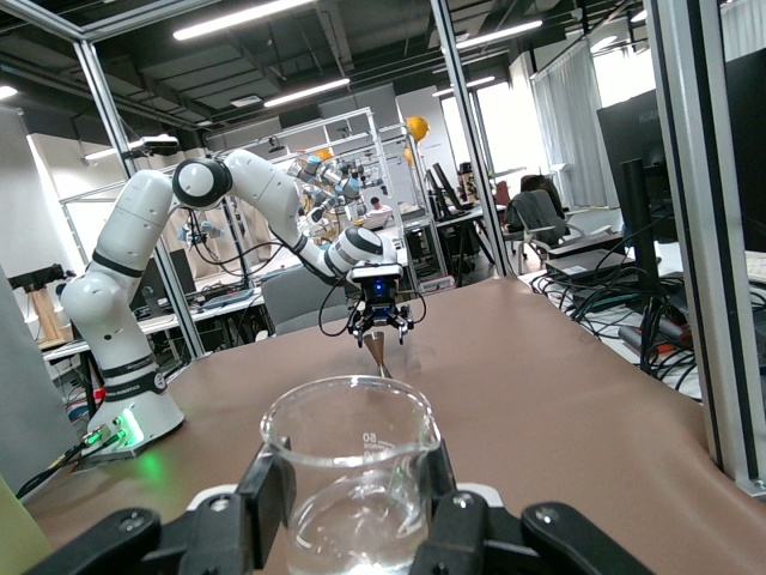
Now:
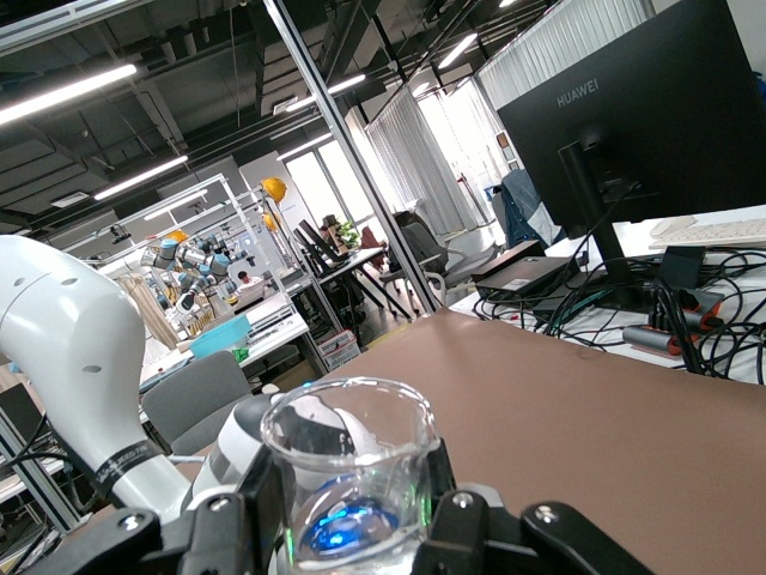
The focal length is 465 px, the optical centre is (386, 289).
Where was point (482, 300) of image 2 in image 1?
[543, 276]
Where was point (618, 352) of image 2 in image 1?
[607, 343]
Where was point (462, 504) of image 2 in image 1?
on the gripper
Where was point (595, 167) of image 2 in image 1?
[652, 184]
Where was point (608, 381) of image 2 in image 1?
[582, 360]
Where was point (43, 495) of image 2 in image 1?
[186, 328]
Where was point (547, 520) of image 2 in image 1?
on the gripper
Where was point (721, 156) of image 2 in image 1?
[747, 202]
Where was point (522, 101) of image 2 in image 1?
[614, 108]
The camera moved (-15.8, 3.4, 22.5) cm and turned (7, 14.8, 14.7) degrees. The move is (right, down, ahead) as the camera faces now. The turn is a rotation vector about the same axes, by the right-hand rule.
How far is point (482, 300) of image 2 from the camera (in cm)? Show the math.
Same point in image 1: (543, 276)
Lens distortion: small
With the camera's turn undone = (543, 276) rotated by (-7, -14.8, -14.7) degrees = (418, 309)
Shift in x = 418 − 482 = -64 px
Pixels from centre = 418 − 386 = 32 px
Depth = (focal length × move right − pixels from centre × move ahead) / shift = (465 × (-15.8) − 32 × 22.5) / (-64) = (-7347 − 720) / (-64) = -8067 / (-64) = 126.0 cm
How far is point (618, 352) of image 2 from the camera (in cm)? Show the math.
Same point in image 1: (607, 343)
Lens distortion: small
With the camera's turn undone = (607, 343) rotated by (-7, -14.8, -14.7) degrees = (489, 355)
Shift in x = 489 − 618 = -129 px
Pixels from centre = 489 − 386 = 103 px
Depth = (focal length × move right − pixels from centre × move ahead) / shift = (465 × (-15.8) − 103 × 22.5) / (-129) = (-7347 − 2317.5) / (-129) = -9664.5 / (-129) = 74.9 cm
